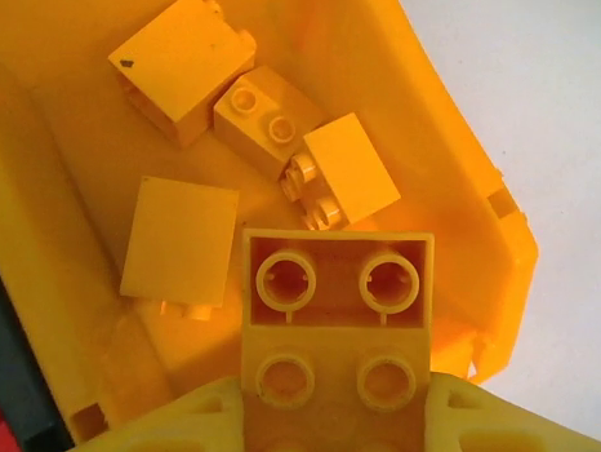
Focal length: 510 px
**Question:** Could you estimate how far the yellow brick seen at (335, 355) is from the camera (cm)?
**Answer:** 8.1 cm

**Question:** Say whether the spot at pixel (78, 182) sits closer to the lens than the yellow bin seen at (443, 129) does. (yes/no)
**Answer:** no

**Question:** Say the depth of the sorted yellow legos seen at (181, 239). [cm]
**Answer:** 16.4 cm

